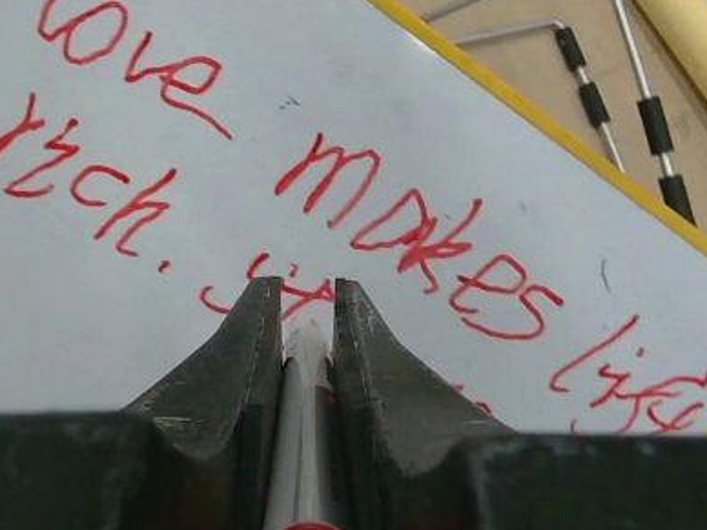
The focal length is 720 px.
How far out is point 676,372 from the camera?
288 mm

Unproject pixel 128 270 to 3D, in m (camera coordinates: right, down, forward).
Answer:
(-0.087, 0.002, 0.274)

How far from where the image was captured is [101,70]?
24.9 cm

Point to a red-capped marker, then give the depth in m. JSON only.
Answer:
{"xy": [307, 492], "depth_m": 0.085}

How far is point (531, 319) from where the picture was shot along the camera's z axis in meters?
0.280

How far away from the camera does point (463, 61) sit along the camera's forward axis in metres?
0.246

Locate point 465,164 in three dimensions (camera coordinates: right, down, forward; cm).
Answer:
(4.0, -3.6, 25.9)

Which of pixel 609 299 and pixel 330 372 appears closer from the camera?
pixel 330 372

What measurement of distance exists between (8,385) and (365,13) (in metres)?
0.204

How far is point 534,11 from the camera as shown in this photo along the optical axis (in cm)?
44.3

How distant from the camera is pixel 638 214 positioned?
10.44 inches

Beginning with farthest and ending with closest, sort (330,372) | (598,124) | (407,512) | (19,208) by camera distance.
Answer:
(598,124) → (19,208) → (330,372) → (407,512)

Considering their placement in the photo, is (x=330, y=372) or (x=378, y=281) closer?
(x=330, y=372)

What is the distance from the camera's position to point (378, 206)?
0.869 ft

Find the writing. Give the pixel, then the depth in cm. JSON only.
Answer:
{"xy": [321, 163], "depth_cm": 26.0}

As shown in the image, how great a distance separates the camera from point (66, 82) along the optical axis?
0.251 metres

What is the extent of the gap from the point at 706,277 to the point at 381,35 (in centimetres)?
15.1

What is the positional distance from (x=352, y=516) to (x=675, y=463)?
0.056 metres

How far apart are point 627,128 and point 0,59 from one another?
35.2 cm
